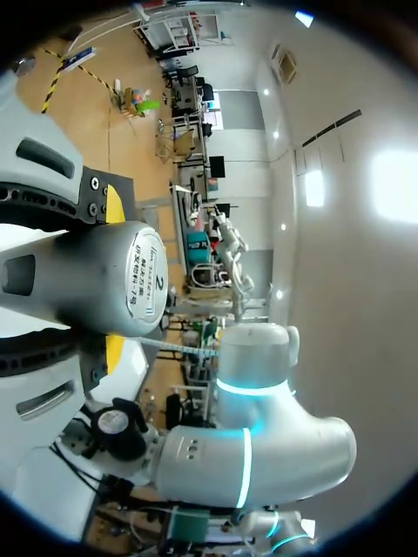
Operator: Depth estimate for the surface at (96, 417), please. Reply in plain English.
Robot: Estimated at 0.1 m.
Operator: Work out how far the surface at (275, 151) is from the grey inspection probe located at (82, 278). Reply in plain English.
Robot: roughly 5.0 m
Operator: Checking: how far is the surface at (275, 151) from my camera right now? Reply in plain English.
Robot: The depth is 3.4 m.
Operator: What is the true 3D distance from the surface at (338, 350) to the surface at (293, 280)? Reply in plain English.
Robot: Close to 2.1 m.
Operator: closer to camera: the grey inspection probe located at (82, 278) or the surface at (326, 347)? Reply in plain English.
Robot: That's the grey inspection probe located at (82, 278).
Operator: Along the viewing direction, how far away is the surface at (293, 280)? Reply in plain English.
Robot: The surface at (293, 280) sits about 3.8 m away.
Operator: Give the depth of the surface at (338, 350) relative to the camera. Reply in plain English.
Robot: 1.9 m or so.
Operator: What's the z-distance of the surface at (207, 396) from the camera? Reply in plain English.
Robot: Maybe 3.0 m.
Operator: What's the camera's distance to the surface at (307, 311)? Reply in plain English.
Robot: 3.1 m or so.
